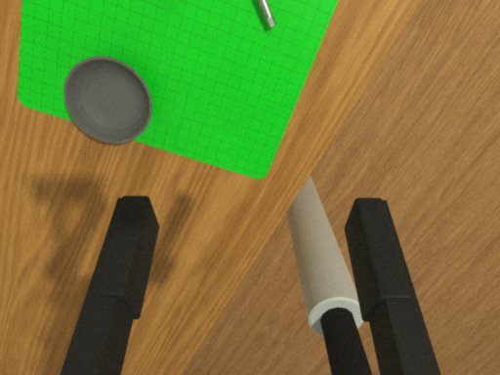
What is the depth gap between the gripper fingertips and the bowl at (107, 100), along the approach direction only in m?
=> 0.250 m.
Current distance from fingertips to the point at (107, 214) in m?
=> 0.387 m.
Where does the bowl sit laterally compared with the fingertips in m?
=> 0.170 m to the left.
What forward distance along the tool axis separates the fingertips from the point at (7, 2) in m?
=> 0.292 m.
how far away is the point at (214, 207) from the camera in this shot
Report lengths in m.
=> 0.479 m.
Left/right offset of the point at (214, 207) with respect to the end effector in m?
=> 0.052 m to the left.
